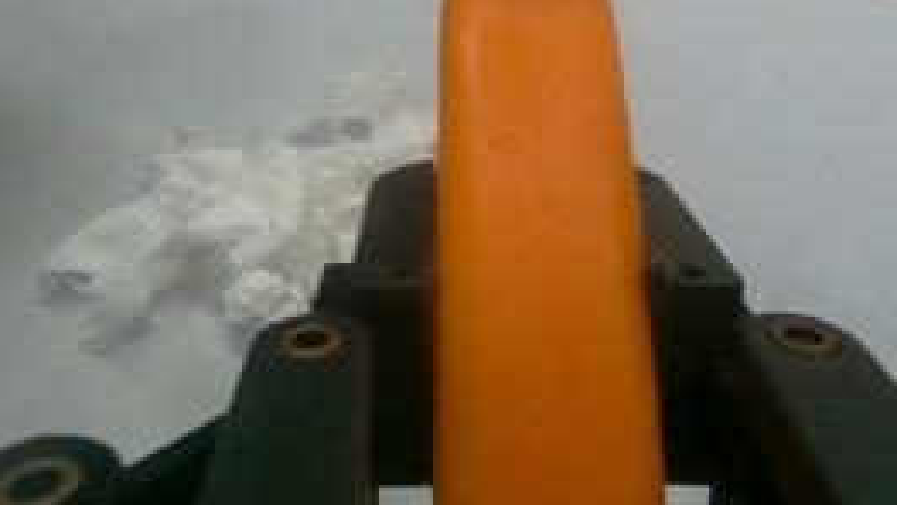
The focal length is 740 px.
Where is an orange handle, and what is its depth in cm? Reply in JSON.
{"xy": [550, 445], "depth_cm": 7.0}
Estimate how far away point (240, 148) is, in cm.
33.5
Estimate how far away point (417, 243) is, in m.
0.09
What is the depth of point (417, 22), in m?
0.39
